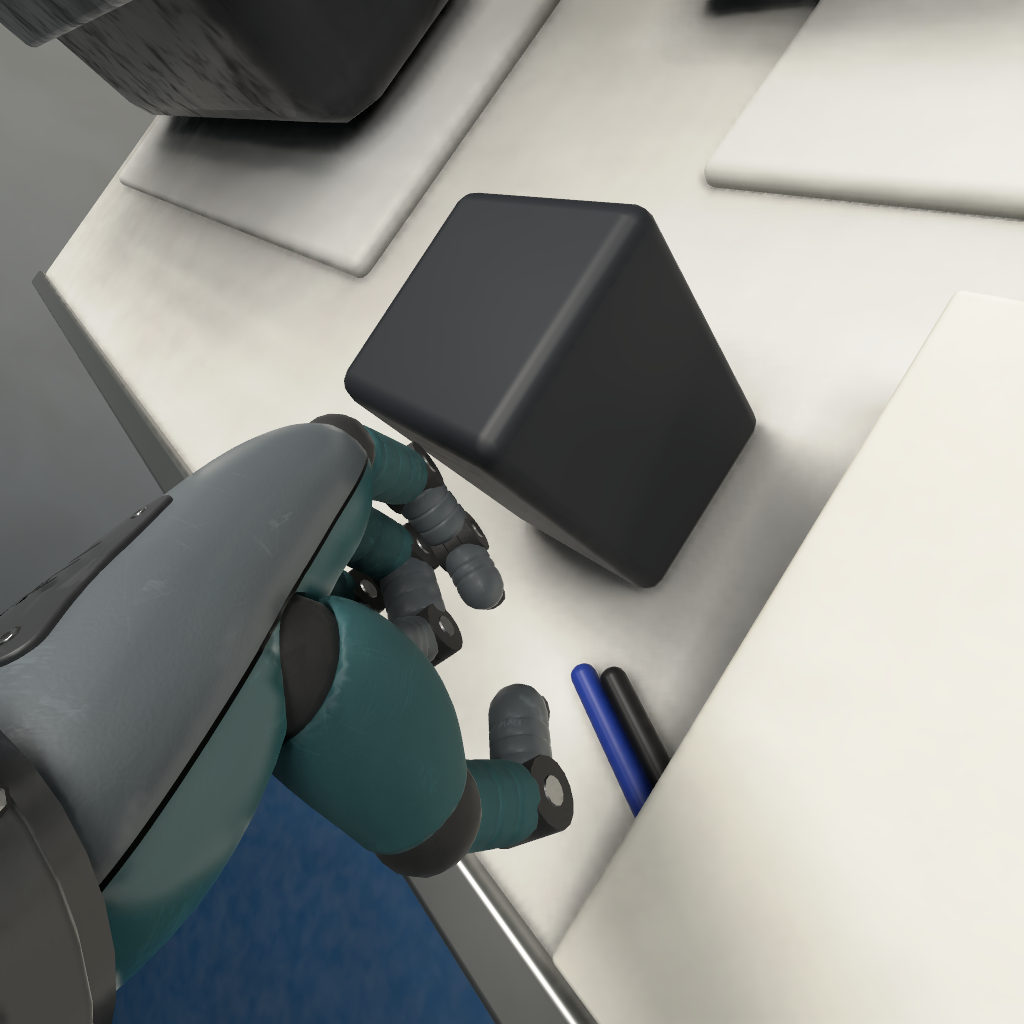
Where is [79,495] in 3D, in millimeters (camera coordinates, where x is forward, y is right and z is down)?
(2282, -1551, -59)

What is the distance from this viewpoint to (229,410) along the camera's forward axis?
0.557 meters

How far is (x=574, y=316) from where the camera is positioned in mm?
178

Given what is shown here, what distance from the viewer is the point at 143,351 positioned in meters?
0.736

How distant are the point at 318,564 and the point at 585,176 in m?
0.387

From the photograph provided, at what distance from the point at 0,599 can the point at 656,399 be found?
110.23 inches

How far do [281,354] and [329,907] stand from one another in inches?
49.59

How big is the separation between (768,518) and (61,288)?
4.121ft

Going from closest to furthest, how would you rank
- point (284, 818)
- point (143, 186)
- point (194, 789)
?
point (194, 789), point (143, 186), point (284, 818)

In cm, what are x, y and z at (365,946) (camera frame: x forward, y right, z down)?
(125.2, -28.8, 85.5)

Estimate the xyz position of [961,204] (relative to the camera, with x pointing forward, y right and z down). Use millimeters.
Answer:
(258, 183, -125)

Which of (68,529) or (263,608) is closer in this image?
(263,608)

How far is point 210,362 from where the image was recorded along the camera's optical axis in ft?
2.033

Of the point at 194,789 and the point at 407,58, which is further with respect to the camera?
the point at 407,58

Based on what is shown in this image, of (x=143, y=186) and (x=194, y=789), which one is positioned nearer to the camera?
(x=194, y=789)

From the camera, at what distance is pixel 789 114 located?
0.318 metres

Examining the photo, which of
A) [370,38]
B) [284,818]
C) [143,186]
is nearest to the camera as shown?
[370,38]

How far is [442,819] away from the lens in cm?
11.2

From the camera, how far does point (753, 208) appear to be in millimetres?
323

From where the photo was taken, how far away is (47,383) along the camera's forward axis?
208.0cm

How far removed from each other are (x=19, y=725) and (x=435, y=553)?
128 millimetres

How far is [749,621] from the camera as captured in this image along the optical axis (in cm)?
24.5

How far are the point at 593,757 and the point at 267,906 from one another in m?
1.521
